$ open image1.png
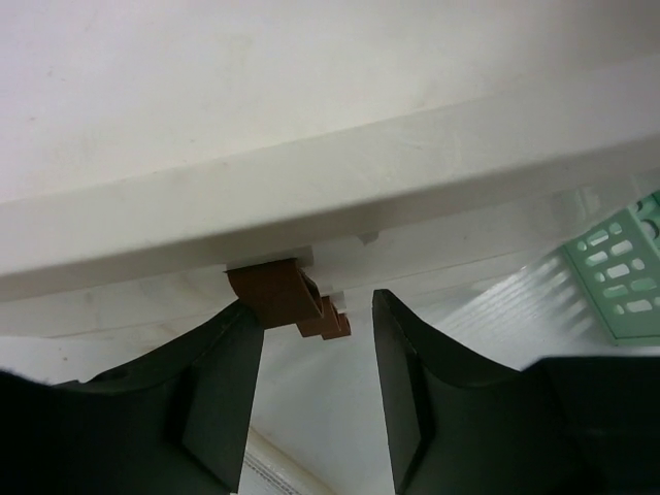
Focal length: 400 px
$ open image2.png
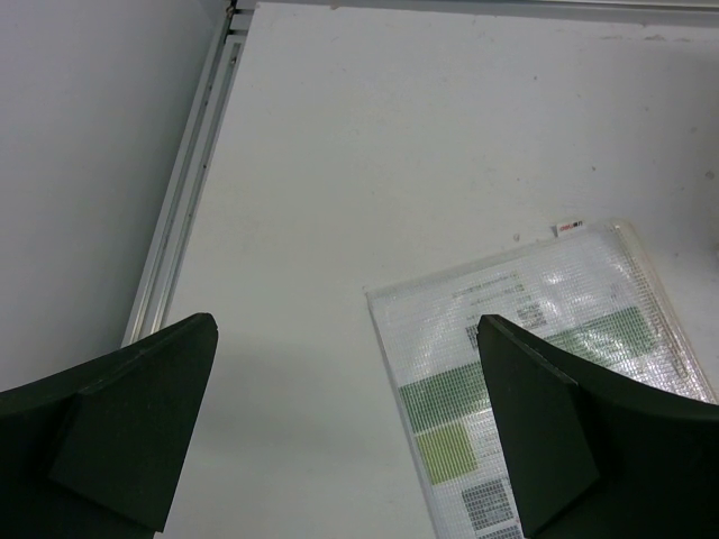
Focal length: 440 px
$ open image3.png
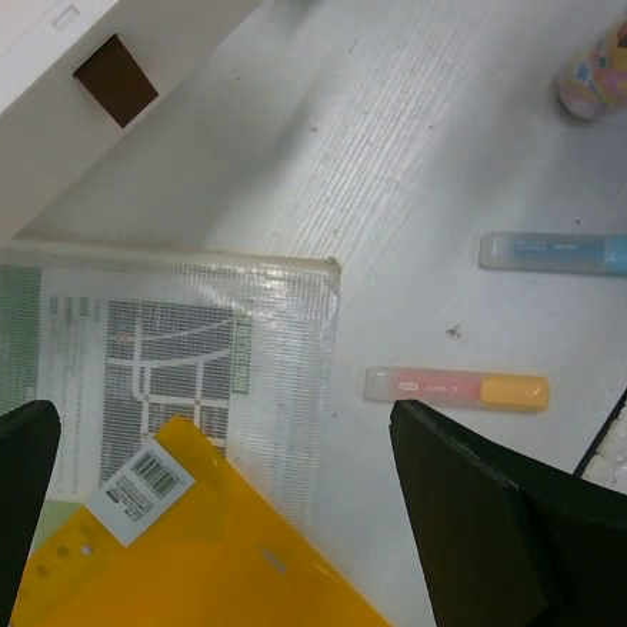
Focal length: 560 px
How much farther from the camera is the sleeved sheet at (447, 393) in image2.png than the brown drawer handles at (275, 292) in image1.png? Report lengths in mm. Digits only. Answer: 233
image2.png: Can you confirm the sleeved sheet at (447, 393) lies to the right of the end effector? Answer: yes
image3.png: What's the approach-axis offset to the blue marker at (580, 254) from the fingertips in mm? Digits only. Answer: 190
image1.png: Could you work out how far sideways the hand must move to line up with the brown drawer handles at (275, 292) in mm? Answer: 11 left
